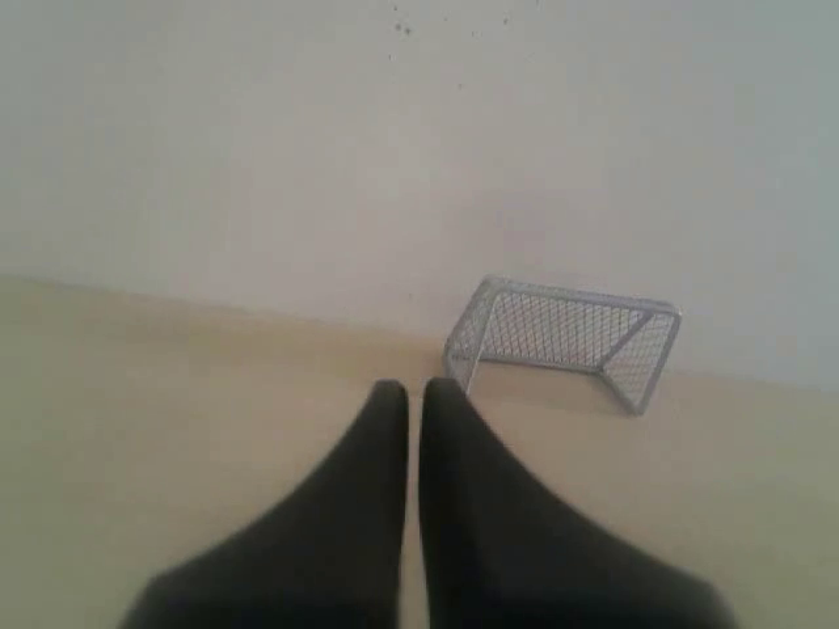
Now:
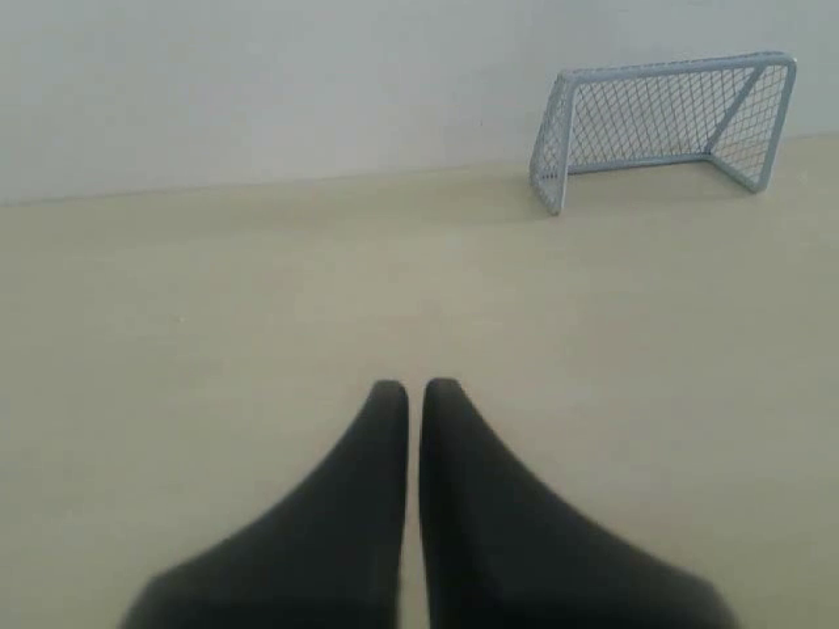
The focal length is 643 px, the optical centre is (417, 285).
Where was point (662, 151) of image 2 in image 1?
[562, 358]
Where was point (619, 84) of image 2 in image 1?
[535, 300]
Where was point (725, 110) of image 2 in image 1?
[619, 337]
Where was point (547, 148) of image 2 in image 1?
[464, 334]
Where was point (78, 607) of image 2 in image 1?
out of view
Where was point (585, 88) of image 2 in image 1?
[506, 295]
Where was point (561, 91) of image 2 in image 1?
[485, 292]
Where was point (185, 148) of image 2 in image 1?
[123, 254]
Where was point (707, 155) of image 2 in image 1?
[599, 370]
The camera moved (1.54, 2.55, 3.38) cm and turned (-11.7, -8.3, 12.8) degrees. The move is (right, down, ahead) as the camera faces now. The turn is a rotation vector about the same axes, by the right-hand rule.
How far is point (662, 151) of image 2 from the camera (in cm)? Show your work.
Match in image 1: (562, 358)
Lens distortion: small
Corrected for the turn = (562, 358) rotated by (11.7, 8.3, -12.8) degrees = (662, 181)
Shift in y = 181 - 151 = 30 px
Pixels from centre = 181 - 285 = -104 px
Depth = (focal length * move down - pixels from centre * move ahead) / shift = (643 * 2.55 - (-104) * 3.38) / 30 = (1639.65 - (-351.52)) / 30 = 1991.17 / 30 = 66.4 cm
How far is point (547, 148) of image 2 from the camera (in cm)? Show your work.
Match in image 1: (464, 334)
Lens distortion: small
Corrected for the turn = (464, 334) rotated by (11.7, 8.3, -12.8) degrees = (555, 180)
Shift in y = 180 - 148 = 32 px
Pixels from centre = 180 - 285 = -105 px
Depth = (focal length * move down - pixels from centre * move ahead) / shift = (643 * 2.55 - (-105) * 3.38) / 32 = (1639.65 - (-354.9)) / 32 = 1994.55 / 32 = 62.3 cm
